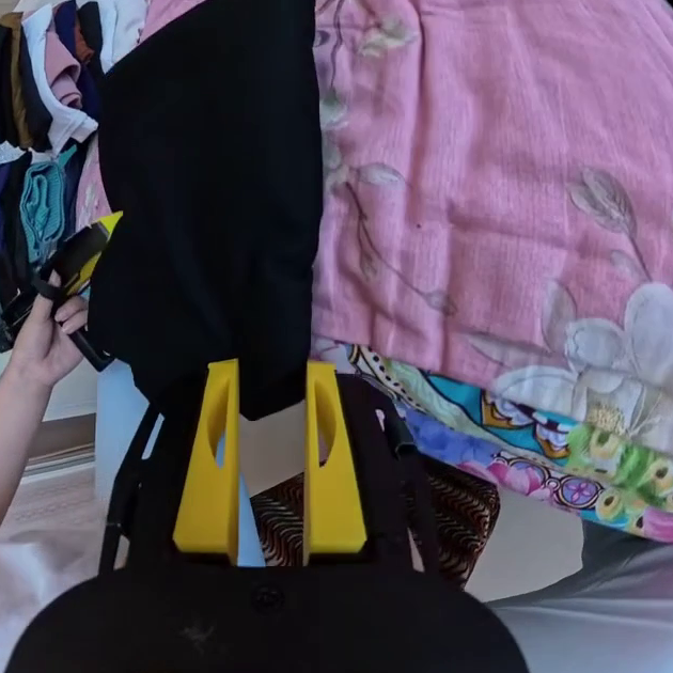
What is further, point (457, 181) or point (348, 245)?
point (348, 245)

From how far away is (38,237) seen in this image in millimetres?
441

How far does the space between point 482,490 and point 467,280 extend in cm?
60.3

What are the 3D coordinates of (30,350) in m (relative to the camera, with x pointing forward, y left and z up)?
(0.196, 0.306, -0.007)

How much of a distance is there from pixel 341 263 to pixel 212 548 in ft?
0.473

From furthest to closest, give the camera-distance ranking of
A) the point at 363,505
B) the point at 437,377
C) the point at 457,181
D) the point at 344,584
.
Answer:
the point at 437,377
the point at 457,181
the point at 363,505
the point at 344,584

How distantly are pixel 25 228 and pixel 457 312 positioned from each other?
833mm

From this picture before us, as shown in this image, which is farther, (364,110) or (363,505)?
(364,110)

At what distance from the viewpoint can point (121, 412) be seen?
311 mm

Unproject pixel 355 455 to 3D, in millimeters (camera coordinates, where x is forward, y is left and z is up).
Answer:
(80, -6, -33)

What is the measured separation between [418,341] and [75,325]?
0.990ft

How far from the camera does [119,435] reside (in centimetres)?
30.5

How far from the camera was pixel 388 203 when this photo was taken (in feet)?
0.449

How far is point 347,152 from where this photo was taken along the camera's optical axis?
14.6 centimetres

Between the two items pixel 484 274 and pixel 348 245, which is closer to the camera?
pixel 484 274

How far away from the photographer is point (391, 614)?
1.55 inches

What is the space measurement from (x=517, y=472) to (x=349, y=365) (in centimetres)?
13.7

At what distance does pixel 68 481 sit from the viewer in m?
0.983

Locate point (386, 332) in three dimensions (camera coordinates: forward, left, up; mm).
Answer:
(157, -26, 2)

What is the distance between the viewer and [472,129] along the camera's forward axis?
115mm

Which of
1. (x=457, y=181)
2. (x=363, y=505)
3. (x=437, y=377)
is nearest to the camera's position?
(x=363, y=505)

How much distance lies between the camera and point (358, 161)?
0.469ft

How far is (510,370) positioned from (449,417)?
2.01 inches
